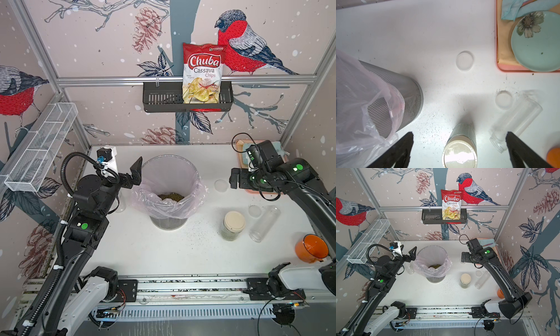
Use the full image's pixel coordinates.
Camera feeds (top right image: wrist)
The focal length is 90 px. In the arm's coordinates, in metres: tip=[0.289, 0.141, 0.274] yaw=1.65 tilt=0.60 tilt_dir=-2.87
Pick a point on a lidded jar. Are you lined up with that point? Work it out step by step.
Lidded jar: at (460, 146)
Going straight down, the gripper lands at: (468, 106)
Gap right in the picture ~ -0.013 m
Gap up in the picture ~ -0.067 m
Picture right, in the arm's axes = (cos(yaw), sin(yaw)) = (cos(1.65), sin(1.65)) = (-0.079, 0.997)
Picture up, in the arm's axes = (-sin(yaw), cos(yaw)) = (-0.997, -0.079)
Move = gap right * picture right + gap up * picture up = -0.013 * (-0.079, 0.997) + (-0.067) * (-0.997, -0.079) = (0.068, -0.008) m
Target = tip + move = (0.289, 0.141) + (0.068, -0.008) = (0.357, 0.133) m
Length of the move = sqrt(0.068**2 + (-0.008)**2) = 0.068 m
Lined up (within 0.02 m)? 0.068 >= 0.02, so no
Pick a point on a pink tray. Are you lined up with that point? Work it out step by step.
Pink tray: at (511, 68)
Going straight down, the gripper lands at: (468, 106)
Gap right in the picture ~ 0.154 m
Gap up in the picture ~ 0.130 m
Picture right, in the arm's axes = (cos(yaw), sin(yaw)) = (cos(1.65), sin(1.65)) = (-0.079, 0.997)
Picture up, in the arm's axes = (-sin(yaw), cos(yaw)) = (-0.997, -0.079)
Move = gap right * picture right + gap up * picture up = 0.154 * (-0.079, 0.997) + 0.130 * (-0.997, -0.079) = (-0.142, 0.143) m
Target = tip + move = (0.289, 0.141) + (-0.142, 0.143) = (0.147, 0.284) m
Length of the move = sqrt((-0.142)**2 + 0.143**2) = 0.202 m
Lined up (within 0.02 m)? 0.202 >= 0.02, so no
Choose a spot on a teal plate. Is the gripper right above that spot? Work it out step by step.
Teal plate: at (543, 43)
Going straight down, the gripper lands at: (468, 106)
Gap right in the picture ~ 0.260 m
Gap up in the picture ~ 0.205 m
Picture right, in the arm's axes = (cos(yaw), sin(yaw)) = (cos(1.65), sin(1.65)) = (-0.079, 0.997)
Picture up, in the arm's axes = (-sin(yaw), cos(yaw)) = (-0.997, -0.079)
Move = gap right * picture right + gap up * picture up = 0.260 * (-0.079, 0.997) + 0.205 * (-0.997, -0.079) = (-0.225, 0.243) m
Target = tip + move = (0.289, 0.141) + (-0.225, 0.243) = (0.064, 0.384) m
Length of the move = sqrt((-0.225)**2 + 0.243**2) = 0.331 m
Lined up (within 0.02 m)? 0.331 >= 0.02, so no
